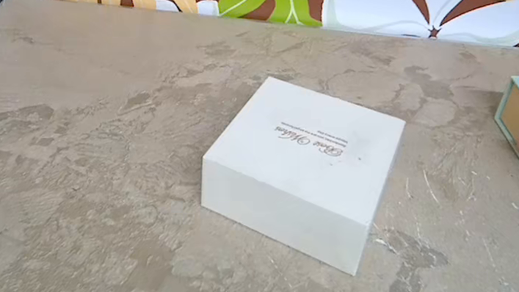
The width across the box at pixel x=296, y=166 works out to 9.1 cm.
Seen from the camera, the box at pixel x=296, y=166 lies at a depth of 26.5 cm.
